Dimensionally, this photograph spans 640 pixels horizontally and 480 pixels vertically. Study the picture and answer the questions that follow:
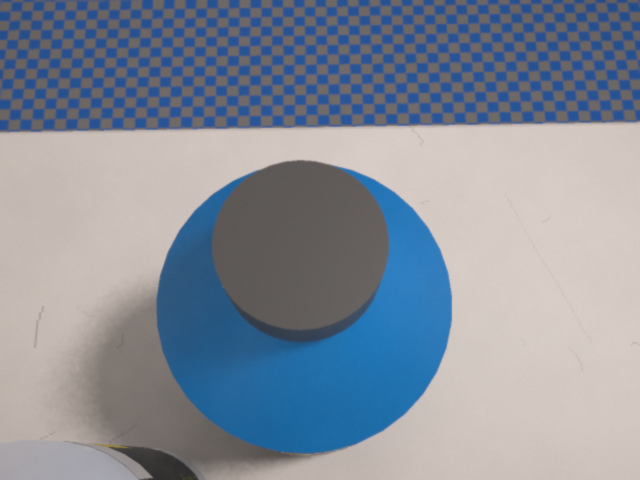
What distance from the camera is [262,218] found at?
12.3 centimetres

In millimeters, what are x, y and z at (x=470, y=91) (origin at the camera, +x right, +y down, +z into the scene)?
(255, -251, 1222)

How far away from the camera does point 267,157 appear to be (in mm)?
288

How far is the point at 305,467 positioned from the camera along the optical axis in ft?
0.83

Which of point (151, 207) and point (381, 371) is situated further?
point (151, 207)

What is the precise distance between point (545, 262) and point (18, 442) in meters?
0.20

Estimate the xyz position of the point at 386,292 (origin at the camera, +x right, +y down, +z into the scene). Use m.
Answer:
(0.013, 0.010, 0.142)

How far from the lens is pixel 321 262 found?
0.397 ft

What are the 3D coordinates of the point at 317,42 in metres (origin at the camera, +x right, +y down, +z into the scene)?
(-0.004, -0.341, 1.248)

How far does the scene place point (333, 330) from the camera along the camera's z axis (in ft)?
0.41

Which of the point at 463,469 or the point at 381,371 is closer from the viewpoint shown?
the point at 381,371

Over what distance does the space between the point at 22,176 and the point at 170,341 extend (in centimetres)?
16.0

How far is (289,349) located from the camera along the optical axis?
0.447ft

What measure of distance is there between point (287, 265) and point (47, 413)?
17.6cm

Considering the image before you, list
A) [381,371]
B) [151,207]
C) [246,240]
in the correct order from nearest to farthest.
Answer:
[246,240]
[381,371]
[151,207]

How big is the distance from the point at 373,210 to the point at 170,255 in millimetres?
62

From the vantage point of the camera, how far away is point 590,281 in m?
0.27

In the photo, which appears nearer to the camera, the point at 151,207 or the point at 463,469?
the point at 463,469

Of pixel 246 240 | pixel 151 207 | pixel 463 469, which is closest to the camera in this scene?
pixel 246 240

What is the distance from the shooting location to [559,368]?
265 mm

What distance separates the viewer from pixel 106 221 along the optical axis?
28.0 centimetres

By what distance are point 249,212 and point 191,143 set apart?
174 millimetres
